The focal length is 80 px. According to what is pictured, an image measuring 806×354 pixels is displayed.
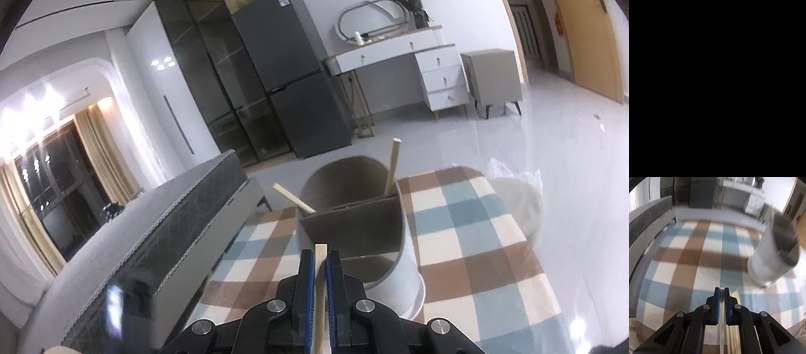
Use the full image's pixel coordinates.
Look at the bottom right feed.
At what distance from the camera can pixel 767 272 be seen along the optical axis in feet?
0.577

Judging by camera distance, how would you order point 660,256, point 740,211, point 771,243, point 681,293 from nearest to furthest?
point 771,243 → point 681,293 → point 660,256 → point 740,211

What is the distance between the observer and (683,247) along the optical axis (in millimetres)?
266

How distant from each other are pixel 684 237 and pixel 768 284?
336mm

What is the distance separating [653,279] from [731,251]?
0.850 feet

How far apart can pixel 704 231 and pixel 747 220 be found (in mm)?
1399

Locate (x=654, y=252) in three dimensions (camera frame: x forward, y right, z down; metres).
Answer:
(0.239, -0.230, -0.049)

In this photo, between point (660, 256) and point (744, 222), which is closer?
point (660, 256)

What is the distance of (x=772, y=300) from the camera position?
195mm

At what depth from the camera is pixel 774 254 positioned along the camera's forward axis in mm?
142

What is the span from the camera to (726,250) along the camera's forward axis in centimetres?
28.3

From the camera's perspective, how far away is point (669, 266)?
0.218 m

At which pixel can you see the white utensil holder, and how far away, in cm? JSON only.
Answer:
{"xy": [769, 258], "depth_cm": 15.4}

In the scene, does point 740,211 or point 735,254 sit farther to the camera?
point 740,211

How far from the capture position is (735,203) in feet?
5.555

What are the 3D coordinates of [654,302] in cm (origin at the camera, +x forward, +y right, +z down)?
(15.2, -16.1, 9.1)

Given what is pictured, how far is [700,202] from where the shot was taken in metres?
1.310

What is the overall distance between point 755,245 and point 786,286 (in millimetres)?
216
